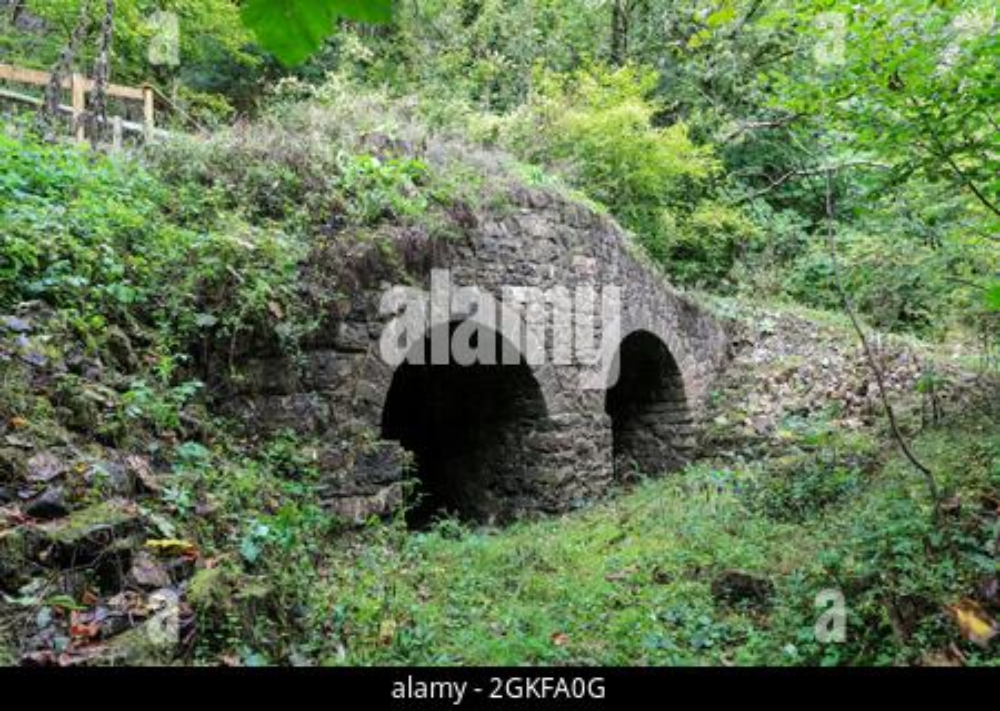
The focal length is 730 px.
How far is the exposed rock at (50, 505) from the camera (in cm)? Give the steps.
Edges: (25, 509), (69, 509)
True size ≈ 18.1 cm
Size in pixels = 69 − 25 = 44 px
Depth = focal length × true size / size in pixels = 730 × 18.1 / 44 = 300.3 cm
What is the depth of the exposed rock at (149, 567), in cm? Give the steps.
Edges: (128, 574), (168, 574)
True size ≈ 16.3 cm
Size in pixels = 168 − 128 = 40 px
Depth = focal length × true size / size in pixels = 730 × 16.3 / 40 = 297.5 cm
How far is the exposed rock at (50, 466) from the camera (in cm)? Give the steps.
Edges: (26, 467), (68, 467)
True size ≈ 18.1 cm
Size in pixels = 68 − 26 = 42 px
Depth = focal length × true size / size in pixels = 730 × 18.1 / 42 = 314.6 cm
